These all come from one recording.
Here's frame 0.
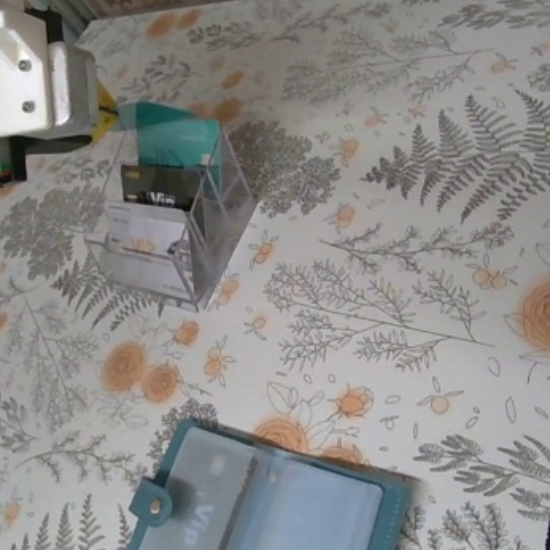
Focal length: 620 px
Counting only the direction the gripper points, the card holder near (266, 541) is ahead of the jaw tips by 172 mm.
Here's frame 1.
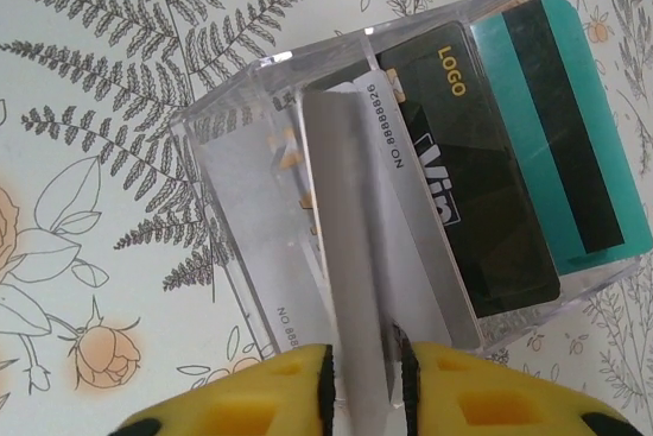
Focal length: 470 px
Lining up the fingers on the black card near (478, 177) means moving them 34 mm to the right and 15 mm up.
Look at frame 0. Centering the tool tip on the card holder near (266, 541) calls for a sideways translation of 15 mm to the right.
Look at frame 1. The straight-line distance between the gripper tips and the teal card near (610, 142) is 107 mm.
